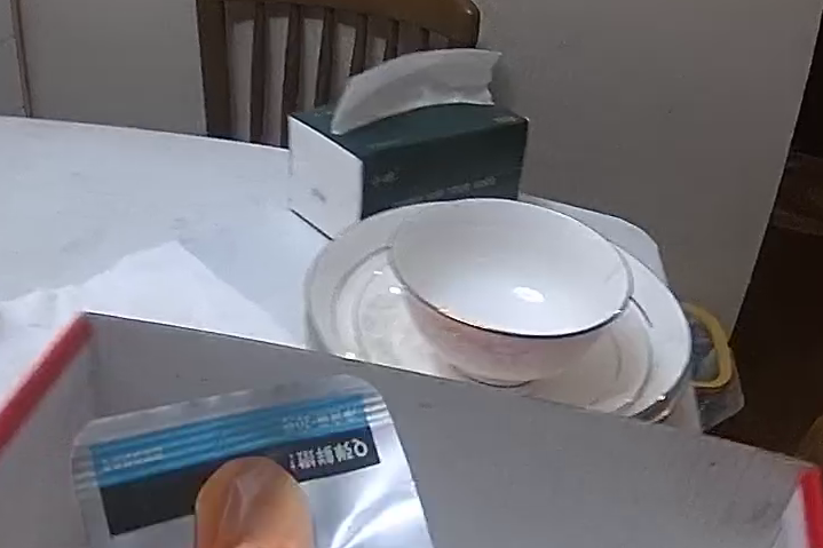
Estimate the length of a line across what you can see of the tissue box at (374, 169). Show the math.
True span ~ 16.4 cm
Opposite edges: (290, 172), (521, 165)
Span in pixels = sqrt((521 - 290)**2 + (172 - 165)**2) = 231 px
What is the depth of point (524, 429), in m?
0.292
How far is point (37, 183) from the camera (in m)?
0.647
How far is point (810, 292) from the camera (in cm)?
190.1
